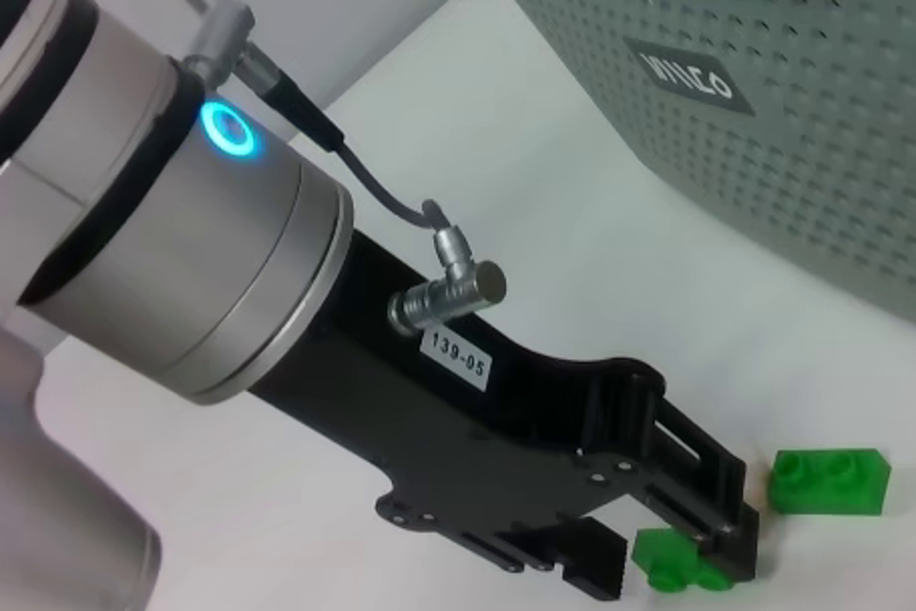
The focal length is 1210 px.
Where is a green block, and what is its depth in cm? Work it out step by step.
Position in the image: (814, 481)
Edges: (770, 482), (886, 482)
Size in the image = 886 - 770 = 116 px
Actual size ≈ 3.2 cm
Distance from the camera = focal length * actual size / size in the image = 1210 * 3.2 / 116 = 33.4 cm
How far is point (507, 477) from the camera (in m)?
0.300
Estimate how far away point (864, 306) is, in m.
0.387
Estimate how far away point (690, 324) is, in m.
0.430
